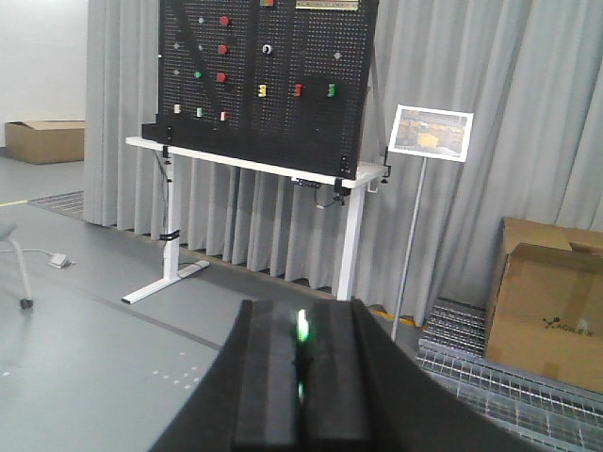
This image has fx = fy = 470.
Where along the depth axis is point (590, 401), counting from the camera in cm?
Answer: 168
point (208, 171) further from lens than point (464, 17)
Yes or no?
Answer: yes
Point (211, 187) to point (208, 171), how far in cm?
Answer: 10
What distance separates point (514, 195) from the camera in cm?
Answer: 225
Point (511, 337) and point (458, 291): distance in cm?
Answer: 71
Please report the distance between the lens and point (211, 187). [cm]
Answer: 293
